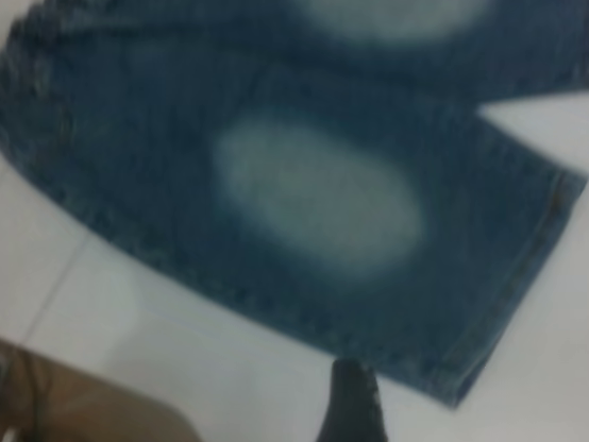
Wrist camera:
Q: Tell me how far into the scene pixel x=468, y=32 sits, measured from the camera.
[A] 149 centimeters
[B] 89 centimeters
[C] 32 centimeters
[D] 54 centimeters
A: [D]
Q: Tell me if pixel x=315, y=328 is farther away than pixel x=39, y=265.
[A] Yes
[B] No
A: [B]
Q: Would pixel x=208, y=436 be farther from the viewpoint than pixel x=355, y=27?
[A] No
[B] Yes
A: [A]
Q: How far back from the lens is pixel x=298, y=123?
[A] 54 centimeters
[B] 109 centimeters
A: [A]
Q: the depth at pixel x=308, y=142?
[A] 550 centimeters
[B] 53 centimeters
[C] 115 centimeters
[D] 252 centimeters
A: [B]
